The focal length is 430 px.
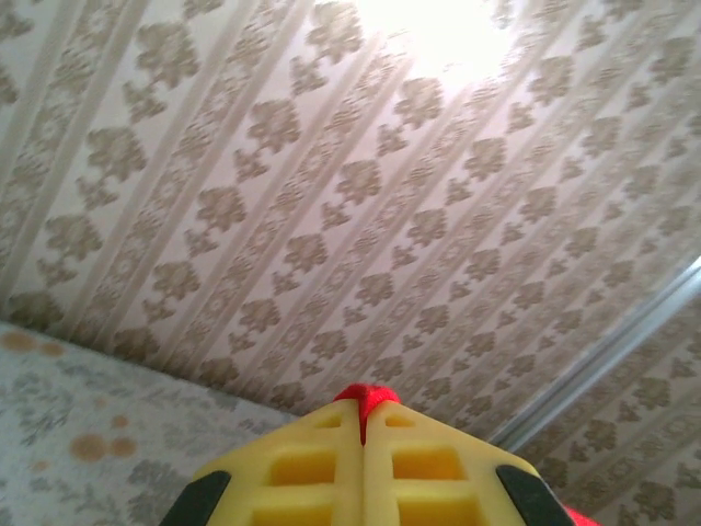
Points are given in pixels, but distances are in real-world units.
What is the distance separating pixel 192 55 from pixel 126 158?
0.150m

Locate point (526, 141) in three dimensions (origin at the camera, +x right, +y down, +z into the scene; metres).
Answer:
(0.258, -0.183, 0.637)

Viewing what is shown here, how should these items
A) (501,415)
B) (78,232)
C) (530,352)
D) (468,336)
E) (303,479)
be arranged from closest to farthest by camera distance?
1. (303,479)
2. (78,232)
3. (468,336)
4. (530,352)
5. (501,415)

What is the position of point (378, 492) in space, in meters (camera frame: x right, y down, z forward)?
(0.003, 0.031, 0.058)

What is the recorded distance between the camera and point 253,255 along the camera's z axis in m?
0.634

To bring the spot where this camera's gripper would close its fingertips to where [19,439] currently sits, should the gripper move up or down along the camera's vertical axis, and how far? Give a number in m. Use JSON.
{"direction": "down", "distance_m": 0.166}

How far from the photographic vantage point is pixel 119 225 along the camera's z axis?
1.852 ft

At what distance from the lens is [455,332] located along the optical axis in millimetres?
816

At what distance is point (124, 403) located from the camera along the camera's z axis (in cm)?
59.7

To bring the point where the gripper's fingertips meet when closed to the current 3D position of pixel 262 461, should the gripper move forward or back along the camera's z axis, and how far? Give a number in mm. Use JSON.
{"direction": "back", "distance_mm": 27}

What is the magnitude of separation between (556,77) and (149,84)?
0.534 metres

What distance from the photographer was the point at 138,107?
49.9cm

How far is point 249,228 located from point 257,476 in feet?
1.868

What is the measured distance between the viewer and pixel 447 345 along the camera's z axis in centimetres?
83.2

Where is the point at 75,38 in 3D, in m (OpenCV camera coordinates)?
(-0.298, -0.240, 0.451)

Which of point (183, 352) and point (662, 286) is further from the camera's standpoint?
point (662, 286)

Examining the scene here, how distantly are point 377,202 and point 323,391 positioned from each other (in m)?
0.395

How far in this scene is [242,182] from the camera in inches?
22.57

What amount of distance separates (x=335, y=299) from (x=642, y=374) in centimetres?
66.9

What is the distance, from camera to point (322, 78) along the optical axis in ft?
1.729

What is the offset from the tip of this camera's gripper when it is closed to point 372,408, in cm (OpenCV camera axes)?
(0.2, -0.6, -0.9)

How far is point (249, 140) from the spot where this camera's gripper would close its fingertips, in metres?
0.511

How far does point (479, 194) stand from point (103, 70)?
52.5 cm

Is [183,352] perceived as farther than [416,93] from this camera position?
Yes

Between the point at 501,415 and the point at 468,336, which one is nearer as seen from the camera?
the point at 468,336

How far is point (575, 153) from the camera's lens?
66.7 centimetres

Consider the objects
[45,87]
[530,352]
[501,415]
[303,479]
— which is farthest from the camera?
[501,415]
